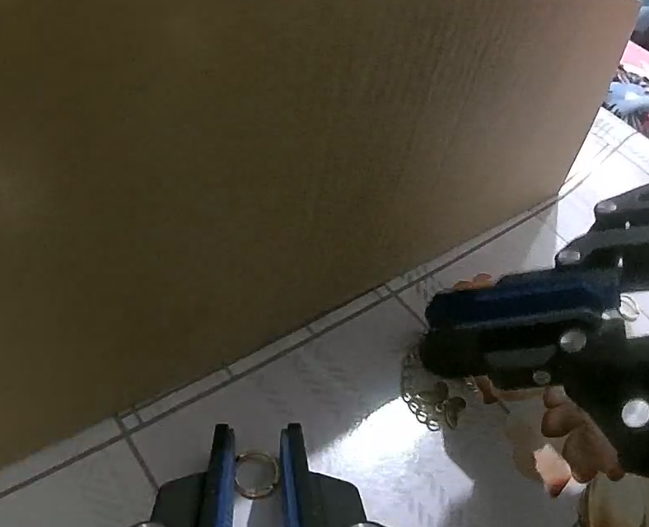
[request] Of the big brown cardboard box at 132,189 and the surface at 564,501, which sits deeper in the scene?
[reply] the surface at 564,501
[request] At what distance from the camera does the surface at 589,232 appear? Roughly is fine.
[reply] approx. 15 cm
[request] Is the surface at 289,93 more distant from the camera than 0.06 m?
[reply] yes
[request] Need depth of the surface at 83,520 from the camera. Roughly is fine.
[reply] approx. 10 cm
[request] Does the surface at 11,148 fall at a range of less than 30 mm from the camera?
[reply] no
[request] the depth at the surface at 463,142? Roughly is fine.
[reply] approx. 14 cm
